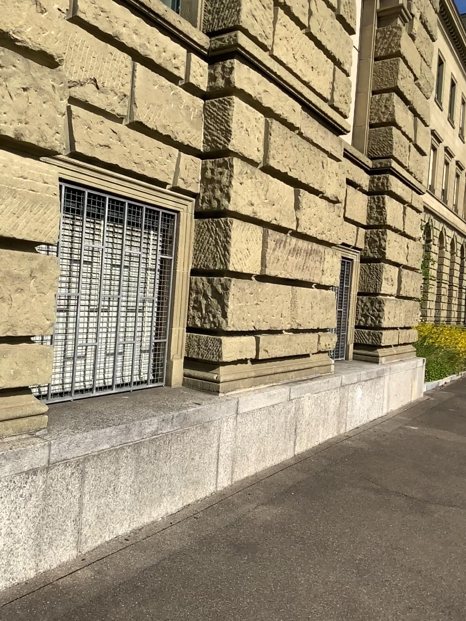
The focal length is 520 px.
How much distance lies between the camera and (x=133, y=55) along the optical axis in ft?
12.4

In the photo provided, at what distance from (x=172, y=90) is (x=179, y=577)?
3491 mm

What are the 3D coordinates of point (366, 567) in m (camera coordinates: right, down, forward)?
(0.82, 1.61, 3.15)

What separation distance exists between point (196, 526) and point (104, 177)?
98.5 inches

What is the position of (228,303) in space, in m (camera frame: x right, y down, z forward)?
(-0.03, 0.00, 4.50)

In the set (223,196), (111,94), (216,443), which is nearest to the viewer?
(111,94)

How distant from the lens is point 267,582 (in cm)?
289

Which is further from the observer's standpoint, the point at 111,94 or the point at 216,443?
the point at 216,443

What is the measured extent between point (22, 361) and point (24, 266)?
503mm

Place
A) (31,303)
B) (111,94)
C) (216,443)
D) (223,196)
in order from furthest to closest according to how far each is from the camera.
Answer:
(223,196) > (216,443) > (111,94) > (31,303)

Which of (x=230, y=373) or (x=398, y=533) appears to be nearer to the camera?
(x=398, y=533)

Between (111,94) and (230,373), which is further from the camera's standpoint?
(230,373)

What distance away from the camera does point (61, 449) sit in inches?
113

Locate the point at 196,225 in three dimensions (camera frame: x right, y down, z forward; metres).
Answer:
(-0.31, -0.67, 4.45)

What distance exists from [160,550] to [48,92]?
2727mm

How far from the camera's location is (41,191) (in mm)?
2795

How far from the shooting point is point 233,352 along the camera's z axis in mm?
4559

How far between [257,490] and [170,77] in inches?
133

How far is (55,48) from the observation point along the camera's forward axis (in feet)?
9.89

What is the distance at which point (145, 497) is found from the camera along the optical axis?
346 cm

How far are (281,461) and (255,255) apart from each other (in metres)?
1.96

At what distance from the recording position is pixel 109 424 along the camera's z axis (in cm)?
321

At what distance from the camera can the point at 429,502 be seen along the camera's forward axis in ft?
14.1
